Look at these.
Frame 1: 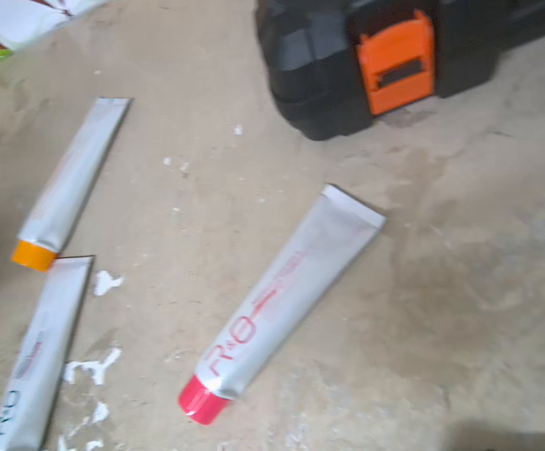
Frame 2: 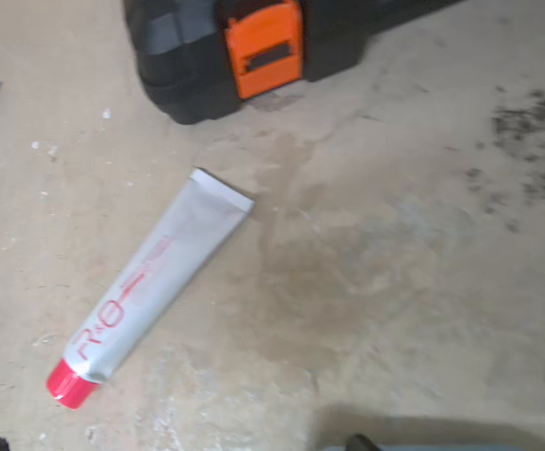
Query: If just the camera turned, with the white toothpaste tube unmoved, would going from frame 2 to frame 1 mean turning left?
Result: yes
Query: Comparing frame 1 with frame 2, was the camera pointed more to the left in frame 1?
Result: yes
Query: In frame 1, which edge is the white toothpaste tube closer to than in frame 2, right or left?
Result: right
